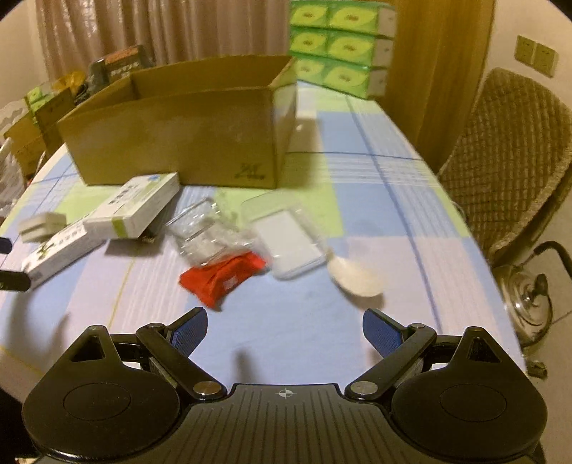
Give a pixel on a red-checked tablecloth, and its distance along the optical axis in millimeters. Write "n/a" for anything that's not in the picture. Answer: n/a
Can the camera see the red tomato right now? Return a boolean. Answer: false
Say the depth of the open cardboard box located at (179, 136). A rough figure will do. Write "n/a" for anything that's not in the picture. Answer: Close to 260 mm.
